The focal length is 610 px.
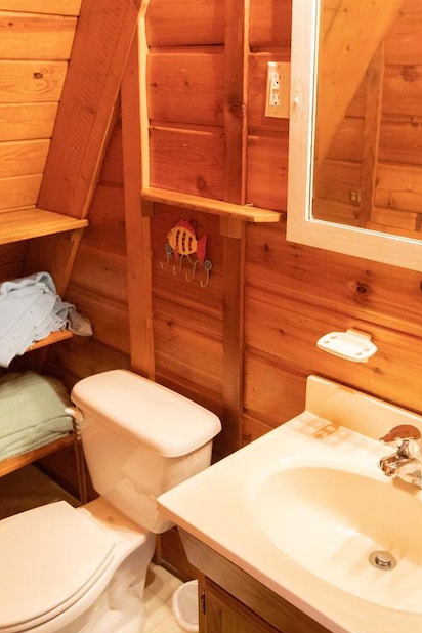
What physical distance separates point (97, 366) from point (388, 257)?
4.26 ft

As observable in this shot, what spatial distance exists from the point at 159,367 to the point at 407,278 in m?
0.93

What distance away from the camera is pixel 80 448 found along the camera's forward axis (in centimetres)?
217

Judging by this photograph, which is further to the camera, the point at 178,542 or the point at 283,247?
the point at 178,542

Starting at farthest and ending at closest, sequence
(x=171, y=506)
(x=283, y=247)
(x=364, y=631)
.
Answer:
(x=283, y=247) → (x=171, y=506) → (x=364, y=631)

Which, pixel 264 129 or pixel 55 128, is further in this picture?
pixel 55 128

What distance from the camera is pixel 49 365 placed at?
96.6 inches

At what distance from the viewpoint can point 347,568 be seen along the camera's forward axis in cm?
121

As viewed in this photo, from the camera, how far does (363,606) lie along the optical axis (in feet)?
3.16

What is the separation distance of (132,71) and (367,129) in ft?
2.35

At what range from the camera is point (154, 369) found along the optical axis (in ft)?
6.35

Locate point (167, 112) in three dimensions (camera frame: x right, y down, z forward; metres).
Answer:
(-0.11, -0.54, 1.59)

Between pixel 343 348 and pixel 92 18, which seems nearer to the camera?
pixel 343 348

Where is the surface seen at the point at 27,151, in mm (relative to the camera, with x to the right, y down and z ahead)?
(-576, -521, 1917)

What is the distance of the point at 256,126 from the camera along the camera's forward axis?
138 cm

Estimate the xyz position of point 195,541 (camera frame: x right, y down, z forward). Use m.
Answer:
(-0.03, 0.43, 1.21)

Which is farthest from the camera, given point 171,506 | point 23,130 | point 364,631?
point 23,130

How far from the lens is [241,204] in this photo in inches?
57.3

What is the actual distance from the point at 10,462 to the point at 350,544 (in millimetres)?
1253

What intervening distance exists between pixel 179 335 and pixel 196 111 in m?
0.64

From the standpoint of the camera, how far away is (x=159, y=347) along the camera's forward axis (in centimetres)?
189

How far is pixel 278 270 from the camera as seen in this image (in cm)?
146

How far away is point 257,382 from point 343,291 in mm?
399
